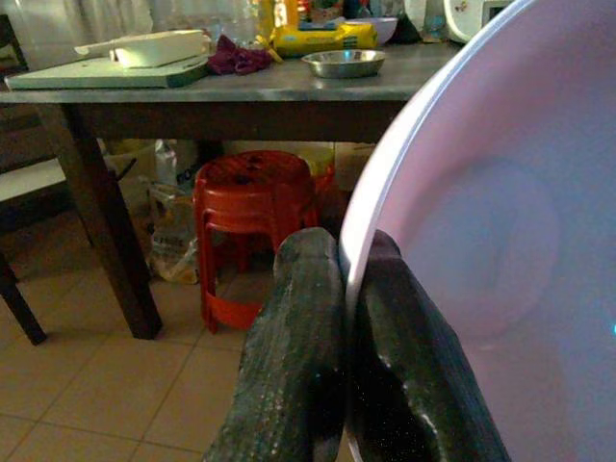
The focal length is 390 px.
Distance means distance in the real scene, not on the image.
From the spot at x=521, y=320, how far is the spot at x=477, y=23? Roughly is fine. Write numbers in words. ninety-one centimetres
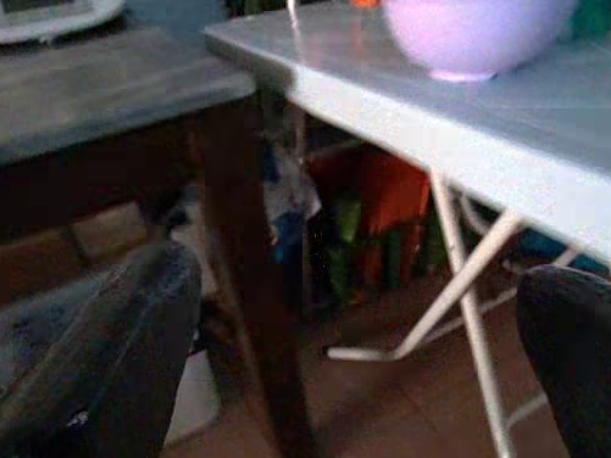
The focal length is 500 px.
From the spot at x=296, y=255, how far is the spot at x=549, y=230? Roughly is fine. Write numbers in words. seventy-nine centimetres
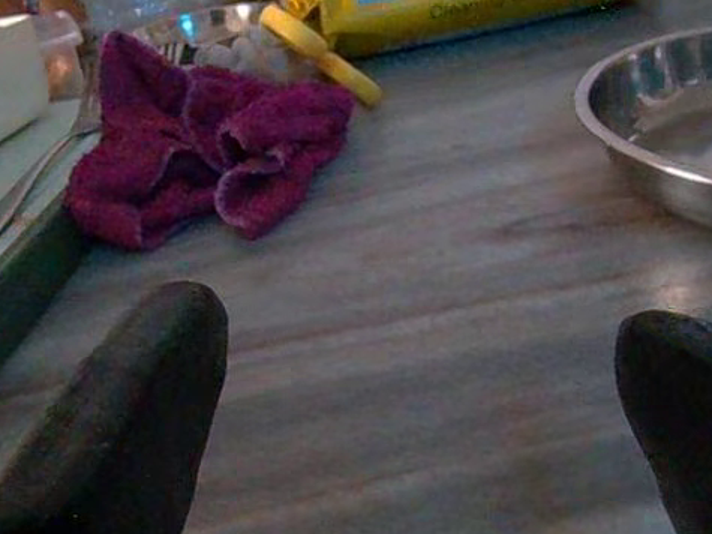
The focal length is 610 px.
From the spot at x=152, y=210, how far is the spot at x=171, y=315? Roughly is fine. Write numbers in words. seventeen centimetres
